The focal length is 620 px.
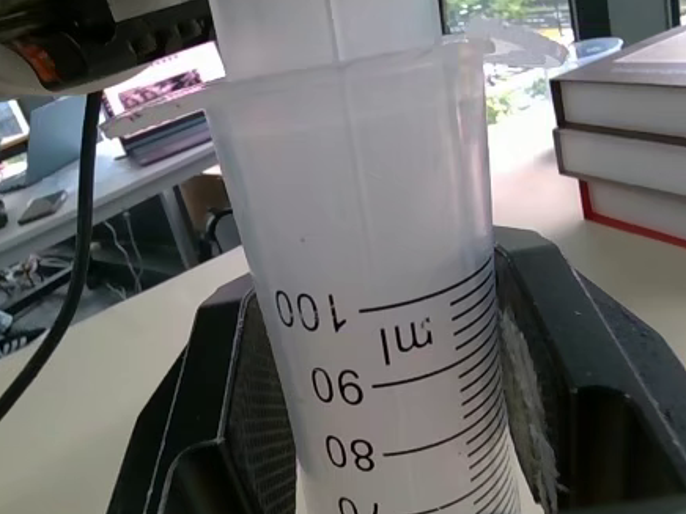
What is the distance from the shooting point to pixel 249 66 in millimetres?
70

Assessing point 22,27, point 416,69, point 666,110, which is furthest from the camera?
point 666,110

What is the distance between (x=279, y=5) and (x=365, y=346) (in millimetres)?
40

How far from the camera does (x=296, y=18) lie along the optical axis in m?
0.07

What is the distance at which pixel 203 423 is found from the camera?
0.06 metres

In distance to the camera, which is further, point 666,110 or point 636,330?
point 666,110

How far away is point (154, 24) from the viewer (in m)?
0.11

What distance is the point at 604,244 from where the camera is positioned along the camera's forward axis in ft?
1.46

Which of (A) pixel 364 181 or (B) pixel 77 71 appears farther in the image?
(B) pixel 77 71

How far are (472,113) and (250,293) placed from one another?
0.123 feet

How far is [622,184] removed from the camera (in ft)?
1.41

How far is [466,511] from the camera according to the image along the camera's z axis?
86 millimetres

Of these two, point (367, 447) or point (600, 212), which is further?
point (600, 212)

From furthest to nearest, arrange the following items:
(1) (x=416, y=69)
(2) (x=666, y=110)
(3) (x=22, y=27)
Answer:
(2) (x=666, y=110) → (3) (x=22, y=27) → (1) (x=416, y=69)

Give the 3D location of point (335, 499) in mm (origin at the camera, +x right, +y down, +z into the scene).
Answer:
(-1, 33, 86)

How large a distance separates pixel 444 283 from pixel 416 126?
1.9cm

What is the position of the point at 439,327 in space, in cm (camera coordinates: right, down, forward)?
(1.2, 0.8, 7.6)

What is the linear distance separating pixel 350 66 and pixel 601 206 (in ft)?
1.44

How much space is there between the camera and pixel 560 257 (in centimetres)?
7.9

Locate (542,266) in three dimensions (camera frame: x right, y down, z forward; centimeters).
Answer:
(2.5, 0.1, 7.8)

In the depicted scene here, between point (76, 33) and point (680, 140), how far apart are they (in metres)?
0.37

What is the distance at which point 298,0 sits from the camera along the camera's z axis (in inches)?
2.60

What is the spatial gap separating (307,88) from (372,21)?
0.034 feet
